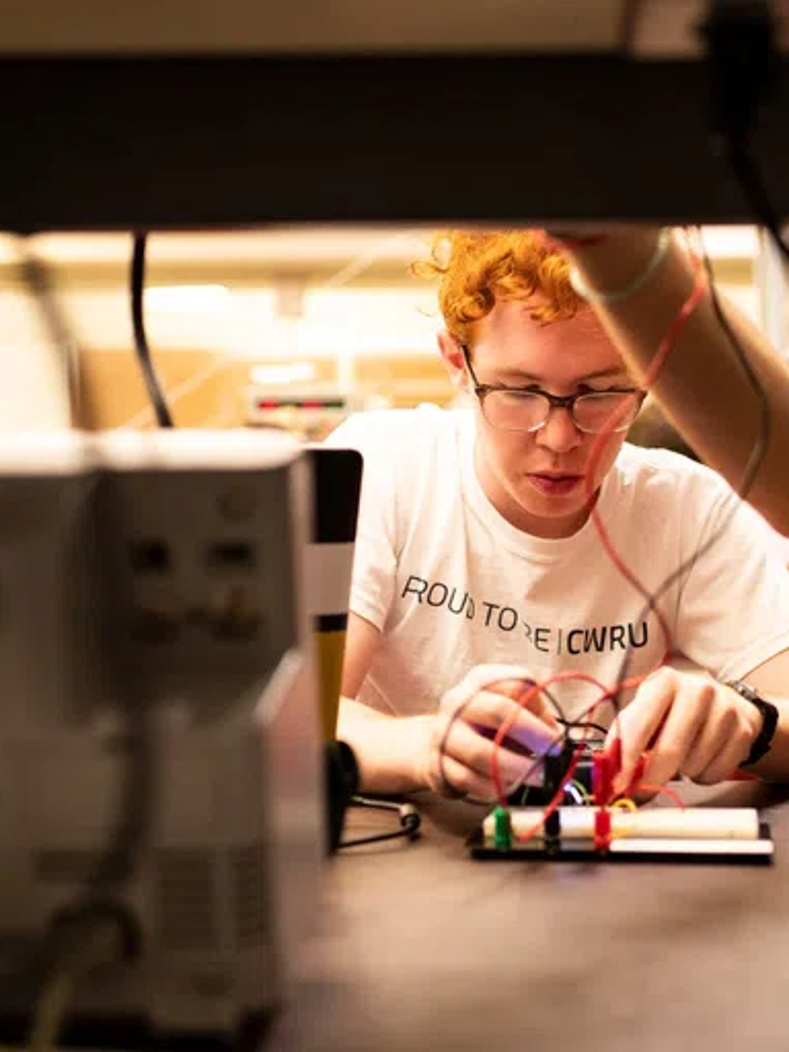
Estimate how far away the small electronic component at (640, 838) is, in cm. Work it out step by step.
Edge pixels: (479, 832), (772, 836)
Actual size ≈ 19.4 cm
Size in pixels = √((772 − 479)² + (836 − 832)²) = 293 px
Focal length ≈ 1210 px
Depth = focal length × actual size ÷ size in pixels = 1210 × 19.4 ÷ 293 = 80.1 cm
